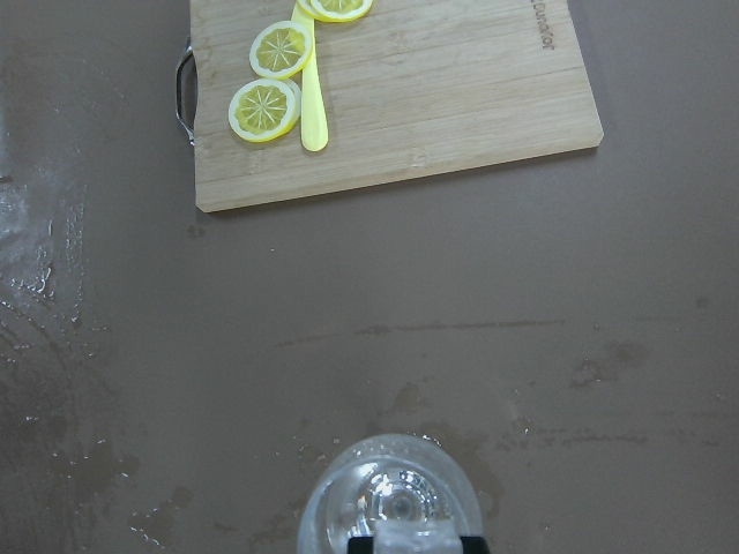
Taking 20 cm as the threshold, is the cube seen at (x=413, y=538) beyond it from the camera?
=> No
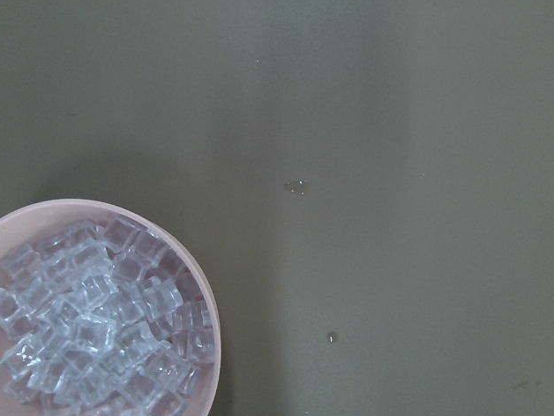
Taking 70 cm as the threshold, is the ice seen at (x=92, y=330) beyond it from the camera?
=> No
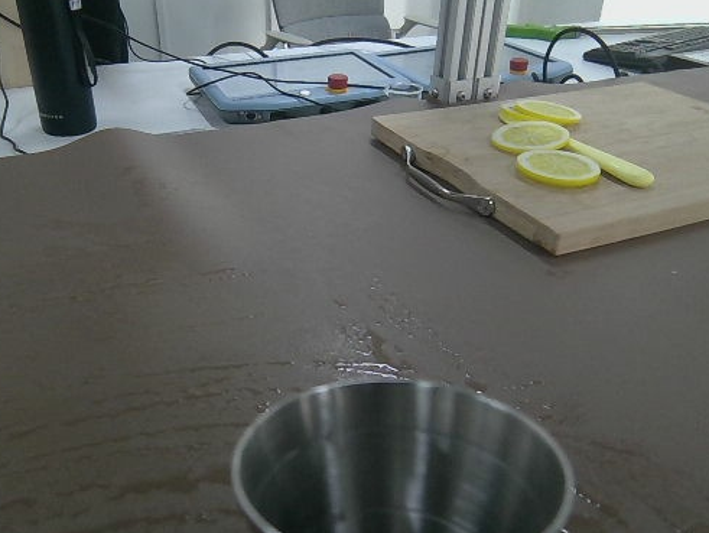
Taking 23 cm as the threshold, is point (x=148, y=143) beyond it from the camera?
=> Yes
